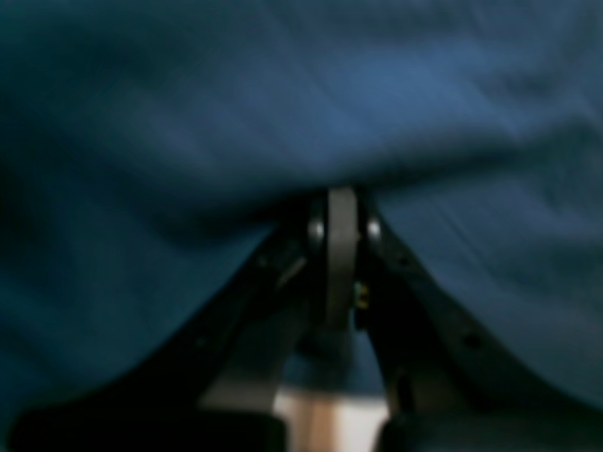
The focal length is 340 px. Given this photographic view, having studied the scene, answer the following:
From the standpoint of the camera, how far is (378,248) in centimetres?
8.8

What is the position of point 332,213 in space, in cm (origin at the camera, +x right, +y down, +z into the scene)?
(0.9, -0.3, 9.7)

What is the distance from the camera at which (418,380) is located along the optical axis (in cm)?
6.9

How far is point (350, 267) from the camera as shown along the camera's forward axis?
0.311ft

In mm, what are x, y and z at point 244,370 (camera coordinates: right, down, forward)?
(-11, 28, 67)

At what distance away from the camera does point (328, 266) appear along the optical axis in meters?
0.095

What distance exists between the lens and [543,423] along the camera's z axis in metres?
0.037

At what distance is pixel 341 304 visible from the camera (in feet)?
0.325

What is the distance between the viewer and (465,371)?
53mm

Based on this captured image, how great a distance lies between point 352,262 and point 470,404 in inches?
1.91

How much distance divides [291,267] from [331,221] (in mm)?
19

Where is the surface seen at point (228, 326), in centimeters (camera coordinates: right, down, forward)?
(-1.4, 1.9, 6.7)

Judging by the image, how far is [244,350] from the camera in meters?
0.067

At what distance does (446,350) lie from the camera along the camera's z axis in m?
0.058
